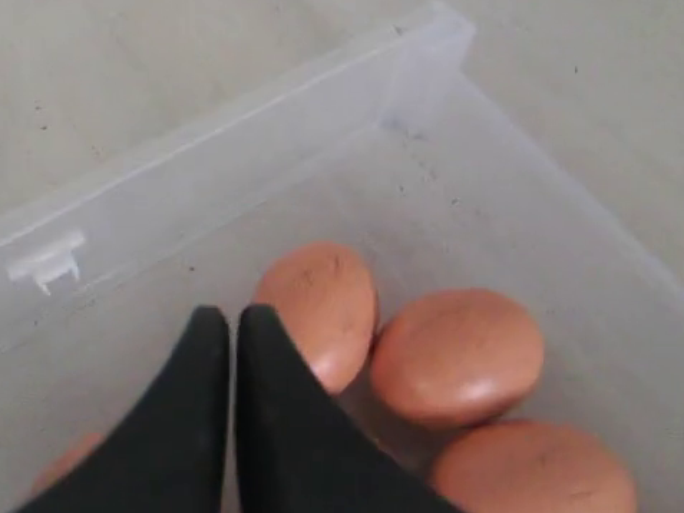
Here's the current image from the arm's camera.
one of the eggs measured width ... 2.1 inches.
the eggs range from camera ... 8.9 inches.
